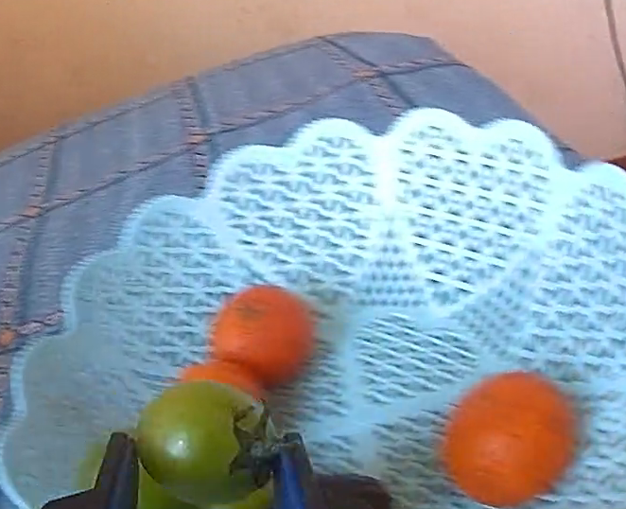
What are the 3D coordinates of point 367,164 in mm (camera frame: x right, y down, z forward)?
(23, -38, 241)

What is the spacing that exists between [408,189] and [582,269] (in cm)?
8.0

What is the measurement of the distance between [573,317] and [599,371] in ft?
0.078

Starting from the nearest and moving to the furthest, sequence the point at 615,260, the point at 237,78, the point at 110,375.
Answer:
the point at 615,260 < the point at 110,375 < the point at 237,78

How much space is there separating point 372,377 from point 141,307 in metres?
0.094

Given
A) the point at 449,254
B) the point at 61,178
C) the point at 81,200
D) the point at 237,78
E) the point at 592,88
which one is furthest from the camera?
the point at 592,88

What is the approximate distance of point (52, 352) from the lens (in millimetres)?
193

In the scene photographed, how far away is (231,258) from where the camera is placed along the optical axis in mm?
243

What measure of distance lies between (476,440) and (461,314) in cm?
7.7

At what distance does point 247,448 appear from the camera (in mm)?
109

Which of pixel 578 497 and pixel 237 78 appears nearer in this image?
pixel 578 497

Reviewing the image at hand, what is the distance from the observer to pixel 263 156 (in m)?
0.244

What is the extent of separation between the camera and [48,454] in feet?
0.540

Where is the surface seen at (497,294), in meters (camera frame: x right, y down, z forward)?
(0.070, 0.014, 0.212)

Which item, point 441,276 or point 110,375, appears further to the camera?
point 441,276

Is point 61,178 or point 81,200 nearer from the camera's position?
point 81,200

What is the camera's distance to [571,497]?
5.45 inches

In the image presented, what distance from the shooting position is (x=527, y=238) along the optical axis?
0.206 m

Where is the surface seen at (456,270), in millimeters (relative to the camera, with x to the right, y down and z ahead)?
(57, 5, 225)

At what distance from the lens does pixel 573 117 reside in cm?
128.9

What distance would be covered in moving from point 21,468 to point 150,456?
0.074 m

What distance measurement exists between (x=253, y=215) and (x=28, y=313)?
141 millimetres

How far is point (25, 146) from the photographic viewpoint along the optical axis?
0.483m
